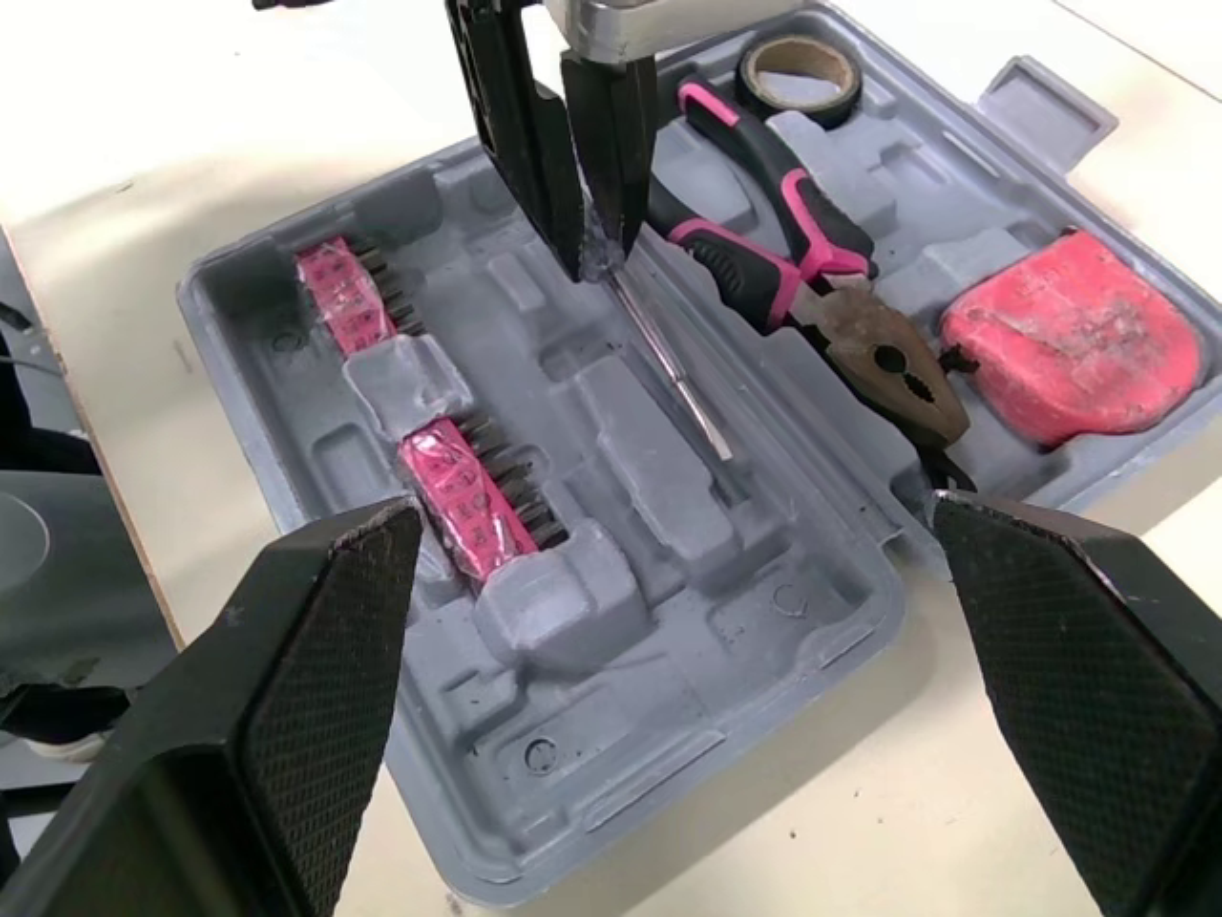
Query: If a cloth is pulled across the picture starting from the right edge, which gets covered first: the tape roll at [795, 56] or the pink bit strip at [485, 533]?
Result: The tape roll.
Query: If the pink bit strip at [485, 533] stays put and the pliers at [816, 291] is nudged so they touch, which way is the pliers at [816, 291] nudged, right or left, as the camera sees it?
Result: Left.
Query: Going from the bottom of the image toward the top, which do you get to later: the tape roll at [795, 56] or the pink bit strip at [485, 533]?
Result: The tape roll.
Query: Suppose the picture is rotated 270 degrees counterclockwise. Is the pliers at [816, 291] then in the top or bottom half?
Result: Bottom.
